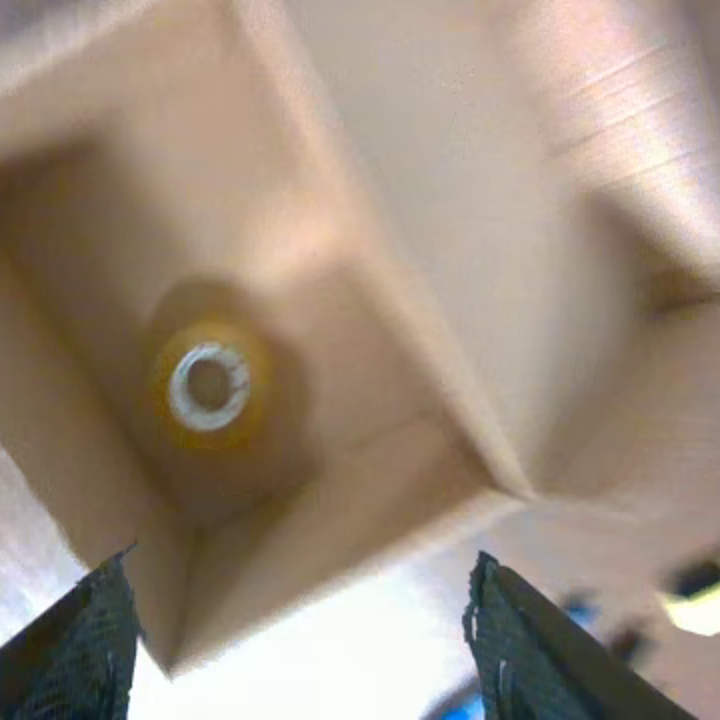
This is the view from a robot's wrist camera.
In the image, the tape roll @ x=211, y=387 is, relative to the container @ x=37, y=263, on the right.
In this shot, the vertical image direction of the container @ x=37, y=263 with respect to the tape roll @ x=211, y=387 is up.
